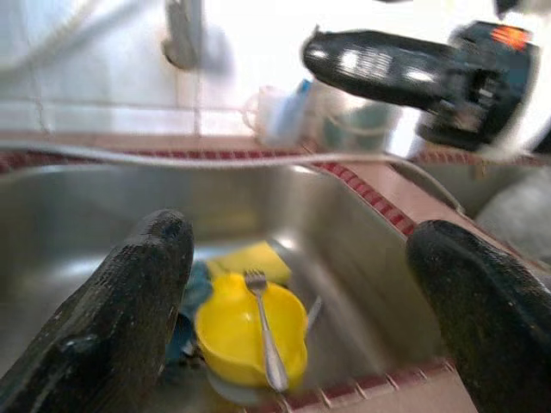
Quick one: pixel (x=369, y=158) nearer the lens than pixel (x=516, y=289)? (yes/no)
No
Measure how far pixel (x=231, y=151) and the fork at (x=263, y=327) are from each other.
It comes to 23.8 centimetres.
camera to the fork at (x=263, y=327) distance pls
The camera is 33.0 centimetres from the fork at (x=263, y=327).
Tell me the distance from the camera to pixel (x=397, y=163).
Approximately 51.1 centimetres.
How far is pixel (x=231, y=151) from me, looking through this camera?
46.5 centimetres.
Along the viewing direction, how far away is pixel (x=286, y=369)?
About 29.2 centimetres from the camera.
